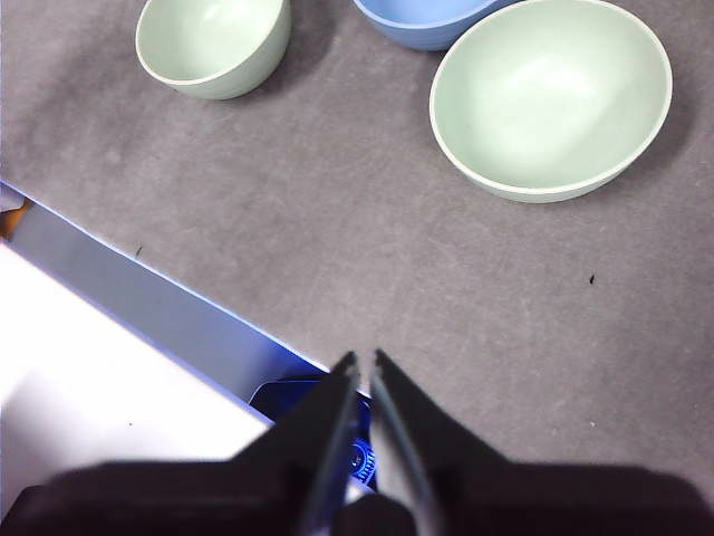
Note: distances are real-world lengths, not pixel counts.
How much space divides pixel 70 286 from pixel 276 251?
193mm

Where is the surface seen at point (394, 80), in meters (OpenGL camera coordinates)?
(0.023, 0.147, -0.399)

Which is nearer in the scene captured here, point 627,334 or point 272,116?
point 627,334

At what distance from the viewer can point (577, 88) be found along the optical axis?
34.7 cm

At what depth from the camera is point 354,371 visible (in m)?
0.12

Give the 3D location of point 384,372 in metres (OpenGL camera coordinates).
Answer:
(0.004, -0.025, -0.117)

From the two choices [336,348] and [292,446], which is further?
[336,348]

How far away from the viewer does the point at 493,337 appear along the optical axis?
31.8cm

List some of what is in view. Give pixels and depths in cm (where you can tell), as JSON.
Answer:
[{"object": "blue ribbed bowl", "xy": [431, 24]}, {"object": "pale green bowl", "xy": [211, 44], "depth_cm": 45.9}]

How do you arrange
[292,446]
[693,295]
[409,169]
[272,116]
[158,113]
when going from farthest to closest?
[158,113]
[272,116]
[409,169]
[693,295]
[292,446]

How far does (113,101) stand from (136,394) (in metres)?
0.28

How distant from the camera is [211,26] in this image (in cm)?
45.9

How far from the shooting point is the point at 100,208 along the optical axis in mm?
444

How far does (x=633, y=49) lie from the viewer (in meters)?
0.31

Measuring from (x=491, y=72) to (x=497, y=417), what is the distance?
232 mm

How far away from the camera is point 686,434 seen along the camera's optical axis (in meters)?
0.28

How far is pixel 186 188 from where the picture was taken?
16.71 inches

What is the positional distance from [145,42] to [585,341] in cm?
40.6
